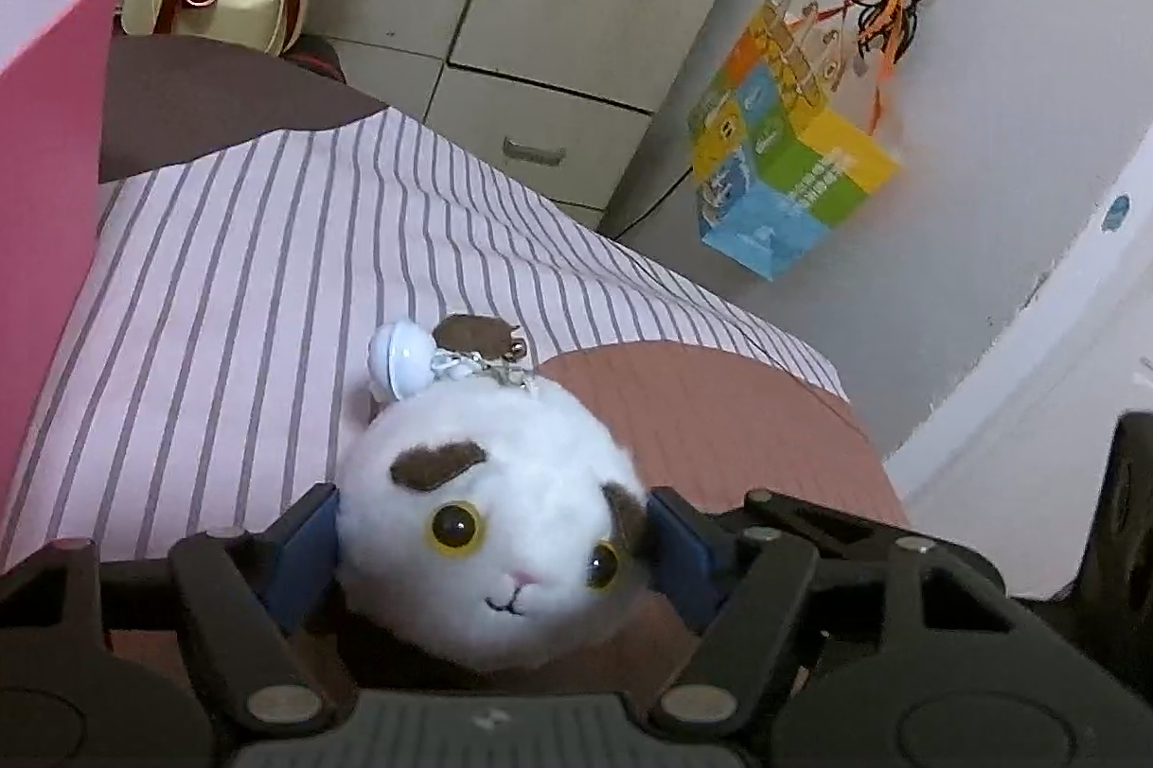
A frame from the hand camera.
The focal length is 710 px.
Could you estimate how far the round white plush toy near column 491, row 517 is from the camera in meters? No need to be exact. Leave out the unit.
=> 0.13
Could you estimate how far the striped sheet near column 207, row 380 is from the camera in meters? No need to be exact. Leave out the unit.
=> 0.21
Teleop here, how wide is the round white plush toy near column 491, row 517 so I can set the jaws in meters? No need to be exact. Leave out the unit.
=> 0.06
